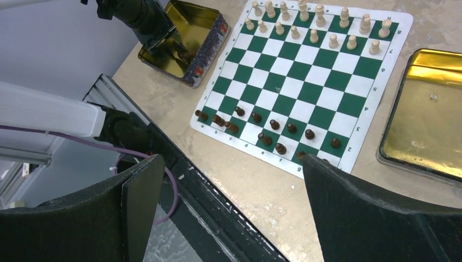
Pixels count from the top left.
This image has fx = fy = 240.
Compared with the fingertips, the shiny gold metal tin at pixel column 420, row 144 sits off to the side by 28.1 centimeters to the right.
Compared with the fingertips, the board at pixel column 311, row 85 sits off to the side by 14.4 centimeters to the right.
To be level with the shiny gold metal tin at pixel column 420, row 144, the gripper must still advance 12.7 centimeters.
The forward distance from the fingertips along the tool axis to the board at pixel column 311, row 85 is 26.4 centimeters.
